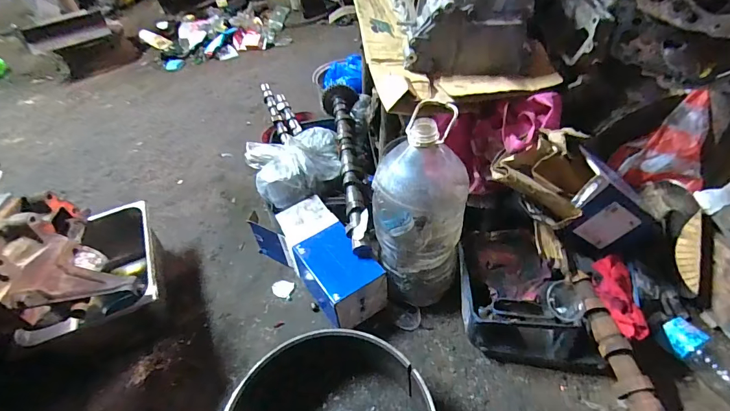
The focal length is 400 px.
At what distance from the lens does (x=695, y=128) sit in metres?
0.765

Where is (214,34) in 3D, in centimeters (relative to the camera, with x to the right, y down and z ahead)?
(-75.2, -85.7, 198.9)

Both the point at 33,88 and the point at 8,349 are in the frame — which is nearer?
the point at 8,349

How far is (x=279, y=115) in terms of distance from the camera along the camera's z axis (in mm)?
1183

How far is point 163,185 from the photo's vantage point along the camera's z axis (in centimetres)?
124.6

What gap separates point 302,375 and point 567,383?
0.488m

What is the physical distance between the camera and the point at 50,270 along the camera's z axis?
63.2 centimetres

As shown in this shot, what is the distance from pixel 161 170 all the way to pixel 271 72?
0.656 meters

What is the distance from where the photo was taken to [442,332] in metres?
0.818

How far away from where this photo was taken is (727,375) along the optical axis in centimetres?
67.9

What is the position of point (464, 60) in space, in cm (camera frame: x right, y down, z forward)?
(18.2, -26.5, 72.6)

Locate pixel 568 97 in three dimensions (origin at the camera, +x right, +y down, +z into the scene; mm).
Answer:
(380, -202, 742)

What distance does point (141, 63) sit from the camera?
6.191ft

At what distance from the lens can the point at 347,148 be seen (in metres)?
1.013

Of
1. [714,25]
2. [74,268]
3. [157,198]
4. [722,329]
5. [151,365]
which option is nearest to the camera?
[714,25]

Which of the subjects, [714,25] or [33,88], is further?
[33,88]

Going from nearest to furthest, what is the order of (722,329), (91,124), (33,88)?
(722,329), (91,124), (33,88)

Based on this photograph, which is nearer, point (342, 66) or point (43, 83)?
point (342, 66)

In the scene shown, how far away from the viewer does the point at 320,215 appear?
912 mm

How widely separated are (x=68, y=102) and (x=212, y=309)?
141.5 cm

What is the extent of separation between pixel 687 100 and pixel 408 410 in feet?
2.643

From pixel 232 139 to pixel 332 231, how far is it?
0.737 metres

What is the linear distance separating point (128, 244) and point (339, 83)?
772mm
